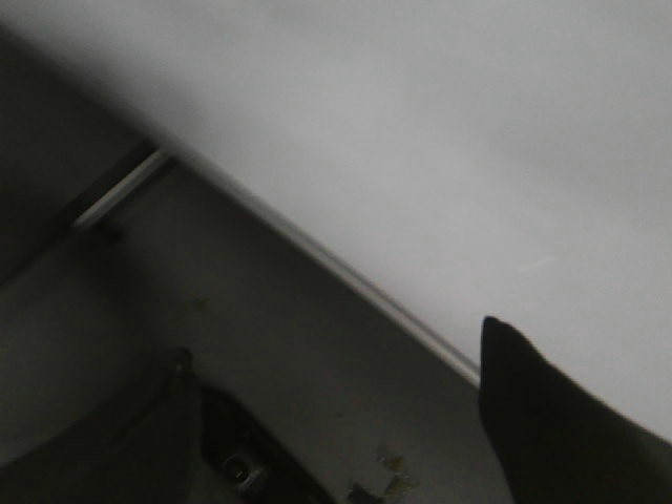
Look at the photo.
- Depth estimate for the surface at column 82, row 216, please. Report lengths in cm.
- Roughly 121.3 centimetres
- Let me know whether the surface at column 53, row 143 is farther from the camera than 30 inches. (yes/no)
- Yes
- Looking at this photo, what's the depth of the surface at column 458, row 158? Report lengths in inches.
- Roughly 13.8 inches
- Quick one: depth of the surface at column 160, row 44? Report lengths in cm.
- Roughly 49.5 centimetres
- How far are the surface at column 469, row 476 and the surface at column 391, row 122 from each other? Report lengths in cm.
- Roughly 84.0 centimetres
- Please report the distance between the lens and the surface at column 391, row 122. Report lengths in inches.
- Roughly 14.7 inches
